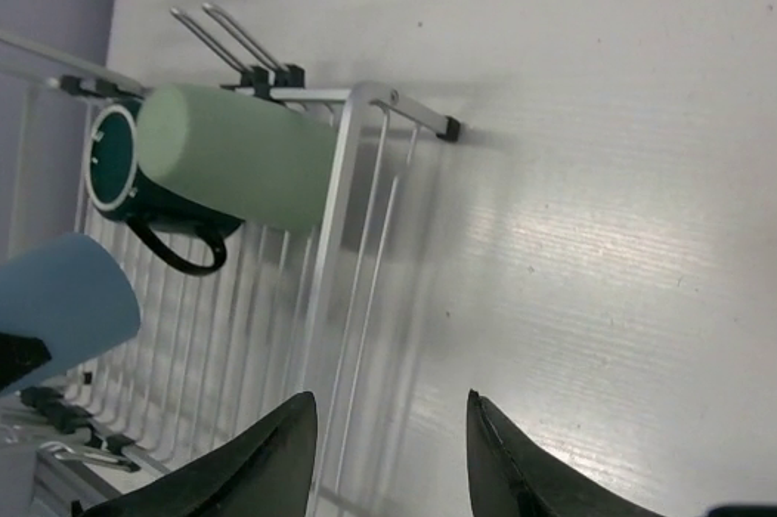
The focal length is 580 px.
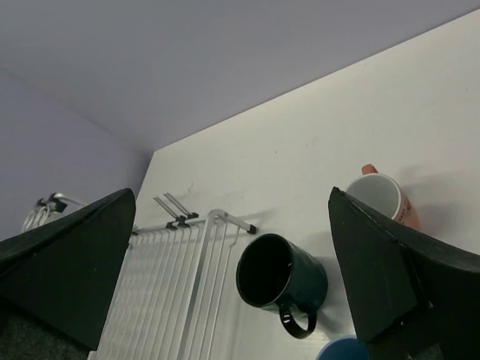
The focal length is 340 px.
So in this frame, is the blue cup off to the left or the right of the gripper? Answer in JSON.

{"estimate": "right"}

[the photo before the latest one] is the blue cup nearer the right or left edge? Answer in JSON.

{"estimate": "left"}

